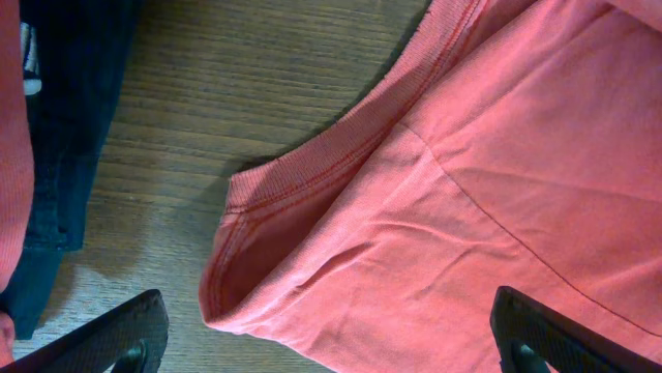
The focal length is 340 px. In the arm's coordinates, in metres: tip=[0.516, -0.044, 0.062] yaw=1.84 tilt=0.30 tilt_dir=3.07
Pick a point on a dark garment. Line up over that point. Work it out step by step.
Dark garment: at (86, 27)
Spot straight below the gripper: (315, 238)
Offset right in the image ≈ -0.079 m
Offset up in the image ≈ 0.082 m
Image right, in the arm's axes = (cos(yaw), sin(yaw)) = (cos(1.84), sin(1.84)) = (-0.266, 0.964)
Image up, in the arm's axes = (-sin(yaw), cos(yaw)) = (-0.964, -0.266)
Move = offset right · image right + offset up · image up = -0.079 · (-0.266, 0.964) + 0.082 · (-0.964, -0.266) = (-0.058, -0.098) m
New position = tip + move = (0.516, -0.044) + (-0.058, -0.098) = (0.458, -0.142) m
Distance to move = √((-0.058)² + (-0.098)²) = 0.114 m
Lined up to begin with (within 0.02 m)? 0.114 ≥ 0.02, so no
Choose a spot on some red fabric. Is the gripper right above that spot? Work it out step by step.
Red fabric: at (17, 176)
Spot straight below the gripper: (315, 238)
Offset right in the image ≈ -0.094 m
Offset up in the image ≈ 0.034 m
Image right, in the arm's axes = (cos(yaw), sin(yaw)) = (cos(1.84), sin(1.84)) = (-0.266, 0.964)
Image up, in the arm's axes = (-sin(yaw), cos(yaw)) = (-0.964, -0.266)
Move = offset right · image right + offset up · image up = -0.094 · (-0.266, 0.964) + 0.034 · (-0.964, -0.266) = (-0.008, -0.100) m
New position = tip + move = (0.516, -0.044) + (-0.008, -0.100) = (0.508, -0.144) m
Distance to move = √((-0.008)² + (-0.100)²) = 0.100 m
Lined up (within 0.02 m)? 0.100 ≥ 0.02, so no
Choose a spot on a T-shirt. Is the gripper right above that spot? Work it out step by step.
T-shirt: at (474, 187)
Spot straight below the gripper: (315, 238)
Offset right in the image ≈ 0.078 m
Offset up in the image ≈ 0.022 m
Image right, in the arm's axes = (cos(yaw), sin(yaw)) = (cos(1.84), sin(1.84)) = (-0.266, 0.964)
Image up, in the arm's axes = (-sin(yaw), cos(yaw)) = (-0.964, -0.266)
Move = offset right · image right + offset up · image up = 0.078 · (-0.266, 0.964) + 0.022 · (-0.964, -0.266) = (-0.042, 0.069) m
New position = tip + move = (0.516, -0.044) + (-0.042, 0.069) = (0.474, 0.025) m
Distance to move = √((-0.042)² + 0.069²) = 0.081 m
Lined up (within 0.02 m)? 0.081 ≥ 0.02, so no
